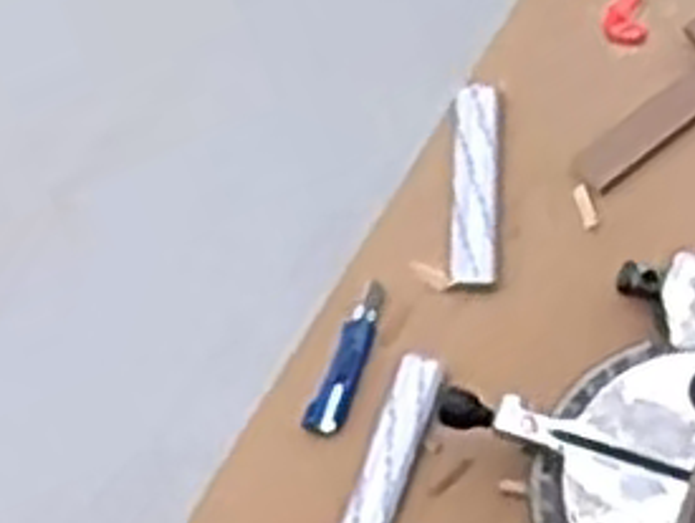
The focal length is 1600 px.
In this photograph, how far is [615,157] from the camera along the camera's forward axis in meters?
1.604

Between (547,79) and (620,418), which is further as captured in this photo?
(547,79)

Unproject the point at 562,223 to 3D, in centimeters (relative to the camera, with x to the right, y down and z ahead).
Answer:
(21.3, -3.8, 158.4)

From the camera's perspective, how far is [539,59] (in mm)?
1637

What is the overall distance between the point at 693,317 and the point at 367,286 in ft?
1.051

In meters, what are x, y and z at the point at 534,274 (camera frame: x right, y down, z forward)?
(0.183, 0.012, 1.566)

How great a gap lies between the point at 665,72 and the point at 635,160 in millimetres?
98

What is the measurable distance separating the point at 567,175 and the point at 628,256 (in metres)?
0.106

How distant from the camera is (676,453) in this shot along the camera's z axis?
1382 millimetres

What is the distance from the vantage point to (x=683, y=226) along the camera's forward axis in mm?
1565

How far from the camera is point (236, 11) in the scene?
68.21 inches

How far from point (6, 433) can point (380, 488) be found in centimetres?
39.1

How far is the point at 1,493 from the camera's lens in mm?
1584

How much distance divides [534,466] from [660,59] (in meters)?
0.459

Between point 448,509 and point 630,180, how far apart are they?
39.0 cm

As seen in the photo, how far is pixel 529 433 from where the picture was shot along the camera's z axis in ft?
4.692

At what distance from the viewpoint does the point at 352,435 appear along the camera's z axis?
150.8 cm

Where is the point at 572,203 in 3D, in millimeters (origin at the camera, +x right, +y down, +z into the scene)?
(224, -58, 1592)

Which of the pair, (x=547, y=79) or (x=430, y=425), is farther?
(x=547, y=79)

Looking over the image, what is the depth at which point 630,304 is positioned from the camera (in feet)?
4.993
